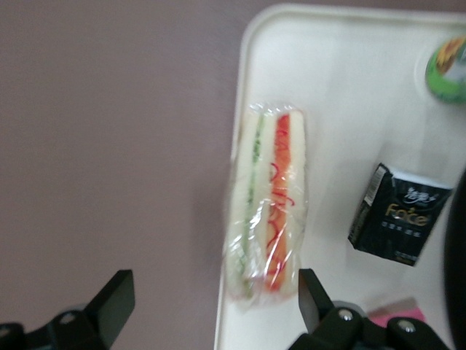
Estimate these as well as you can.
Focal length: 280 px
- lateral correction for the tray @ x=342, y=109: Right.
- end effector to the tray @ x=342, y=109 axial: 0.09 metres.
